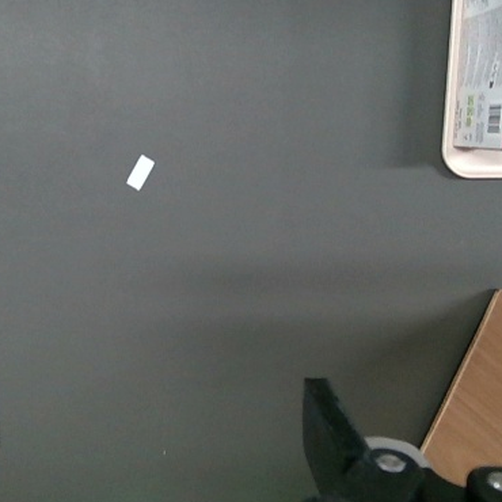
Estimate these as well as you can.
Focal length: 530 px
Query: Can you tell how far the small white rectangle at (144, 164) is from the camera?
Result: 603mm
